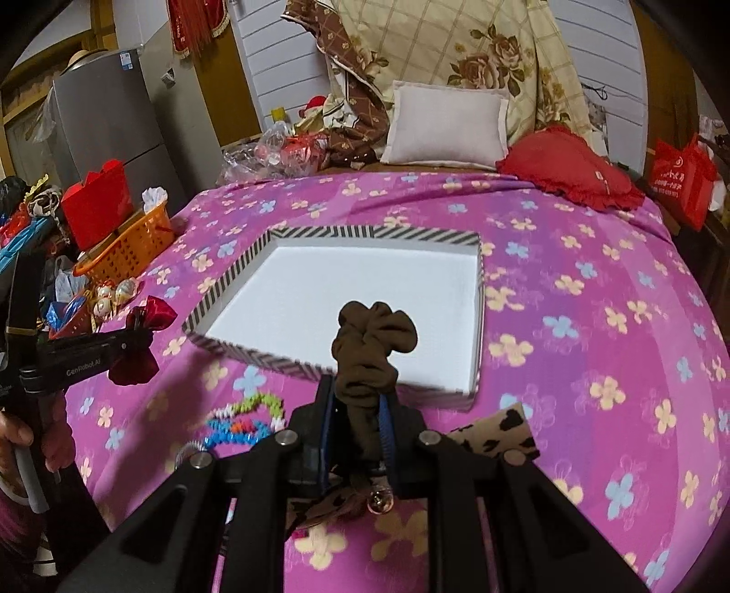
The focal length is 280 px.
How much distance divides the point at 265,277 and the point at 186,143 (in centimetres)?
166.9

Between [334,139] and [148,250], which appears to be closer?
[148,250]

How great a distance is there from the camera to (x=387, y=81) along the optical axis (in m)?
0.744

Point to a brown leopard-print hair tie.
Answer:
(370, 347)

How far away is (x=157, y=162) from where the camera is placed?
1.044 metres

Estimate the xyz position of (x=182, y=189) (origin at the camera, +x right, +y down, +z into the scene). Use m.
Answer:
(-0.951, -0.687, 1.241)

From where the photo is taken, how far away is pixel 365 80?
27.29 inches

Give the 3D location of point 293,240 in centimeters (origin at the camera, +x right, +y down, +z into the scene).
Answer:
(-9.3, -11.3, 42.4)

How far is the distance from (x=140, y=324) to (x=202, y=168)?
1696 millimetres

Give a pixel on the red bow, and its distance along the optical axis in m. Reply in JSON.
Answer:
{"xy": [152, 314], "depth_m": 0.216}

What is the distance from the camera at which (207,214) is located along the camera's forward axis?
691mm

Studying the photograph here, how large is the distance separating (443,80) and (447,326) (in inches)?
37.20

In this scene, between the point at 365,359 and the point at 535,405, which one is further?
the point at 535,405

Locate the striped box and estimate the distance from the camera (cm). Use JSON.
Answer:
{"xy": [373, 233], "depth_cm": 36.9}

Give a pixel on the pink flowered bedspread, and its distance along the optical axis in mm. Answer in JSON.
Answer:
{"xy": [570, 319], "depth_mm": 235}

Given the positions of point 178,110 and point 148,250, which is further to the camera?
point 178,110

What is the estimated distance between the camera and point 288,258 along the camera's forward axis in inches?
16.24

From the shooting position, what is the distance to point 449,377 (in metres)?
0.225

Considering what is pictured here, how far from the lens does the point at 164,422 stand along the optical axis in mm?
241

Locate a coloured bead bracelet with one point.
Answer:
[246,422]

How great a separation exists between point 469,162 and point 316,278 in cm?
63.8

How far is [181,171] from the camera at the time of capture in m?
1.441

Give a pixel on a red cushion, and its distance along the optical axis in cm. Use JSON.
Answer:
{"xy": [570, 169], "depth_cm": 42.1}
